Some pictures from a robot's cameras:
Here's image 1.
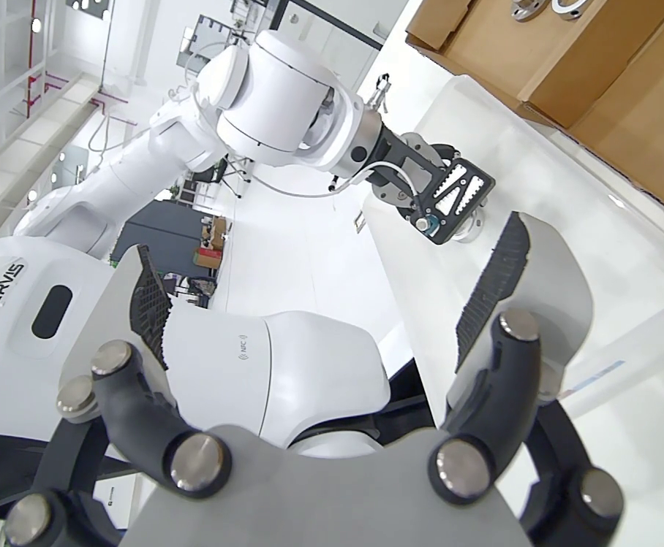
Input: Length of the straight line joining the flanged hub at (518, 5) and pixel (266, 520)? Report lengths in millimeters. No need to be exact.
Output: 559 mm
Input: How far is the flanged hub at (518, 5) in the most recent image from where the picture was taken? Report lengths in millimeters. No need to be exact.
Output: 389 mm
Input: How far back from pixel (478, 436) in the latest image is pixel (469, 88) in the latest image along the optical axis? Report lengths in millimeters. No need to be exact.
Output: 277 mm
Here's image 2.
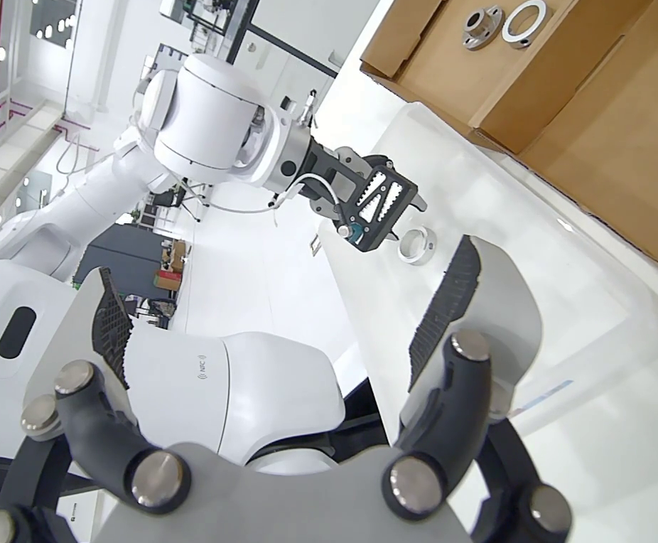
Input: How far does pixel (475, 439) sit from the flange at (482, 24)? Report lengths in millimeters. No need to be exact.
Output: 507 mm
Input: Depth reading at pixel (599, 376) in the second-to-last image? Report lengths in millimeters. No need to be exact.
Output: 273 mm
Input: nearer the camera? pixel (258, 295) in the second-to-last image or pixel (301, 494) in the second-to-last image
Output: pixel (301, 494) in the second-to-last image
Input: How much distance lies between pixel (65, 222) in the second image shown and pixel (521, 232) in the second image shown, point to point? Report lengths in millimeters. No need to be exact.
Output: 592 mm
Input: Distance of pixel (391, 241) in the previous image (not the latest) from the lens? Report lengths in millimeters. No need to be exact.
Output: 427 mm
